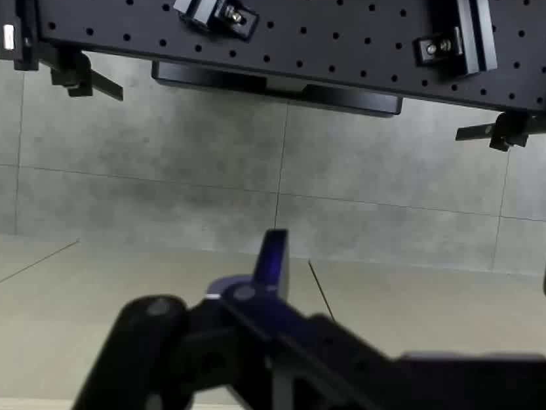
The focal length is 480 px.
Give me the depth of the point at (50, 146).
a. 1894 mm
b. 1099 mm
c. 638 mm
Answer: b. 1099 mm
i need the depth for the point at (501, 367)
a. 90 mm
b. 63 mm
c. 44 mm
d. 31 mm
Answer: a. 90 mm
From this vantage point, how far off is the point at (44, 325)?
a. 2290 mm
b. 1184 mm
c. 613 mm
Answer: c. 613 mm
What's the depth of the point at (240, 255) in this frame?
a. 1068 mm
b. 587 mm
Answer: a. 1068 mm
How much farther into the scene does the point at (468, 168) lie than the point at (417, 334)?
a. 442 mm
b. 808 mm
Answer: a. 442 mm
